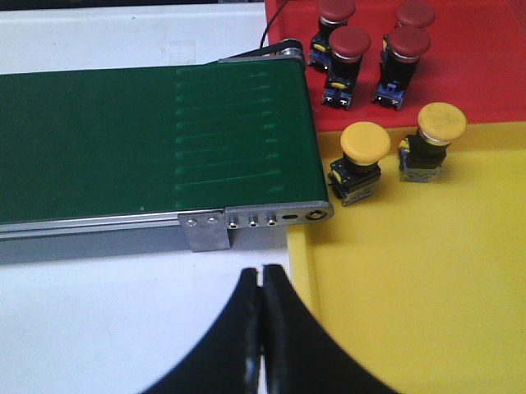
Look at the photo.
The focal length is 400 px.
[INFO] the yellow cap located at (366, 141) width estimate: 1.4 inches
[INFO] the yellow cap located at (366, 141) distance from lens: 12.2 inches
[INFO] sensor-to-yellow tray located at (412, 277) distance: 13.1 inches
